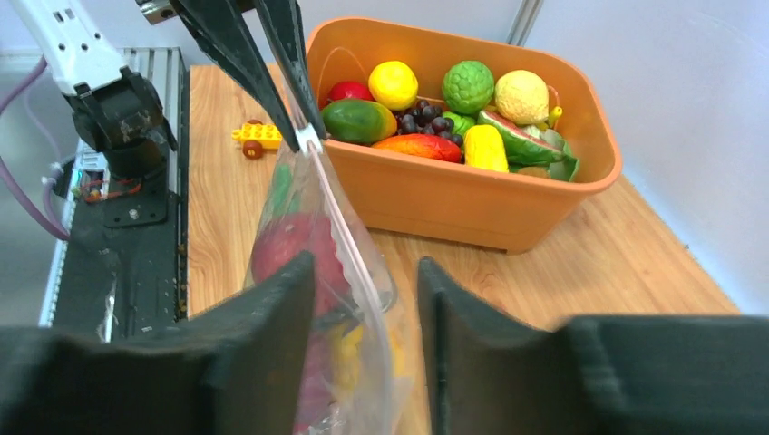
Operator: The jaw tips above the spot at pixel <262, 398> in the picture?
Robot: yes
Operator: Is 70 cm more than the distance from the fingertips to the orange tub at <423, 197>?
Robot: yes
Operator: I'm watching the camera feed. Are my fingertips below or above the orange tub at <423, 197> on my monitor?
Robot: below
